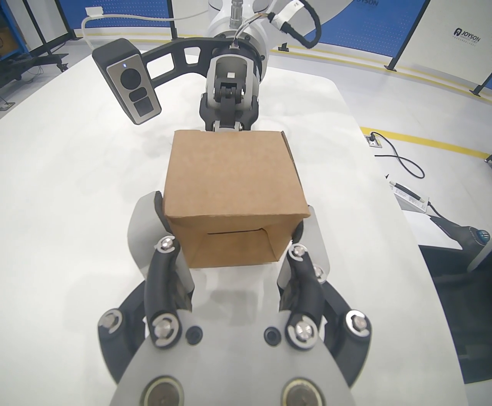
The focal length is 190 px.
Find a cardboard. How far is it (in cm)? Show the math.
Location: (235, 203)
Edges: (163, 199), (303, 195)
Apparent span = sqrt((303 - 163)**2 + (199 - 195)**2) = 140 px
Real span ~ 7.8 cm
Distance = focal length * real span / apparent span = 190 * 7.8 / 140 = 10.6 cm
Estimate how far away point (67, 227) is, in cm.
16.9
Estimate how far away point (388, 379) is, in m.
0.124
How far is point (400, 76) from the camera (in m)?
2.211
